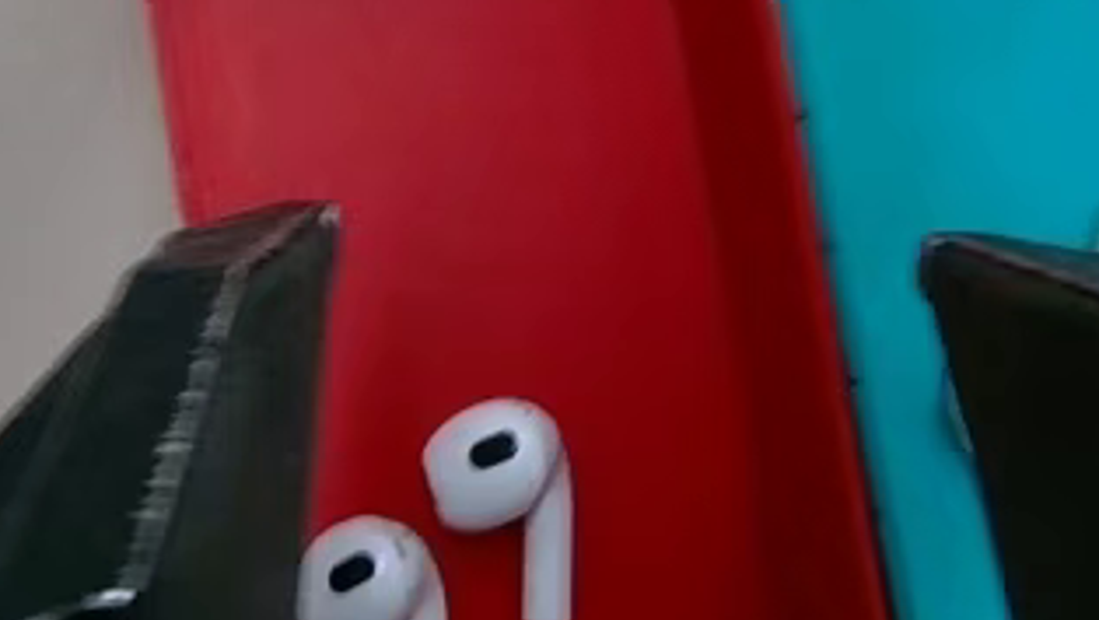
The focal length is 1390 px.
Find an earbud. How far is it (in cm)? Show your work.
Pixel: (498, 467)
Endpoints: (462, 531), (571, 504)
Size in pixels = sqrt((571 - 462)^2 + (531 - 504)^2) = 112 px
Actual size ≈ 1.5 cm
Depth = focal length * actual size / size in pixels = 1390 * 1.5 / 112 = 18.6 cm
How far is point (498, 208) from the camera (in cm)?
19.2
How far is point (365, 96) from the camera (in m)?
0.189
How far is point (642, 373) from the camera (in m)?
0.192
